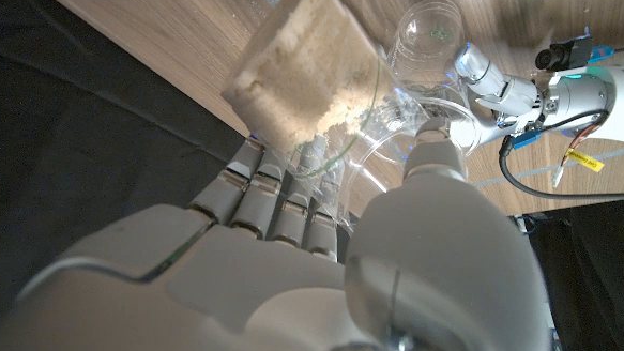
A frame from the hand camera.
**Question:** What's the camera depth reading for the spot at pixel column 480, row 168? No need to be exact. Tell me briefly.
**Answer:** Roughly 56 centimetres.

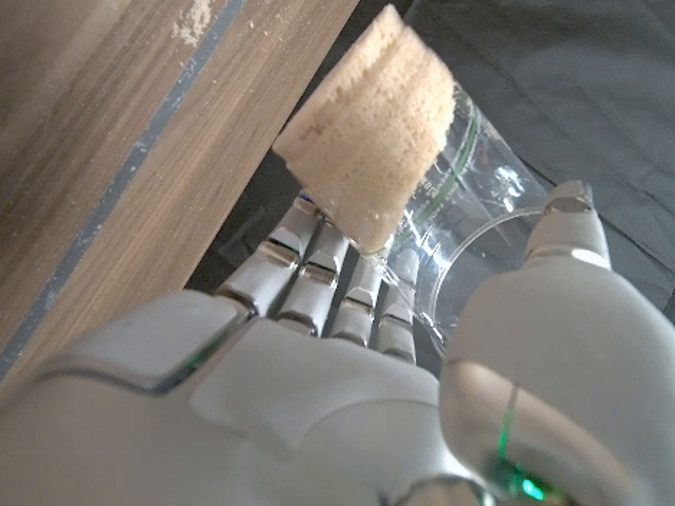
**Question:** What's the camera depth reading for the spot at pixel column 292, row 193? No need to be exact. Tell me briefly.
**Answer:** Roughly 55 centimetres.

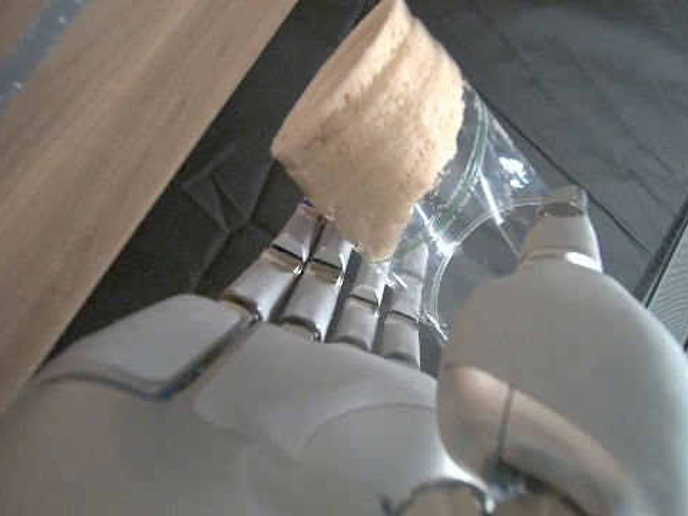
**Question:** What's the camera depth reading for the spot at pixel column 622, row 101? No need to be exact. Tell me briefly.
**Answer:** Roughly 58 centimetres.

